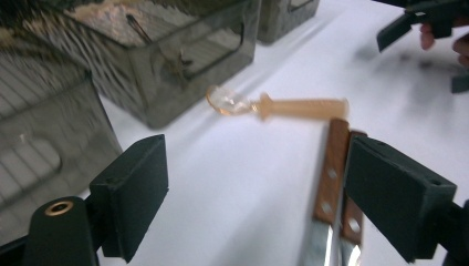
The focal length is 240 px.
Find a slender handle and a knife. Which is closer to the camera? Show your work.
Slender handle: pixel (316, 109), depth ≈ 21.5 cm
Knife: pixel (330, 186), depth ≈ 16.6 cm
Depths: 16.6 < 21.5
Closer: knife
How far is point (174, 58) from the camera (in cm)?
17.3
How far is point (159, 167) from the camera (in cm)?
9.1
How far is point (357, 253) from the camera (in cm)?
14.5
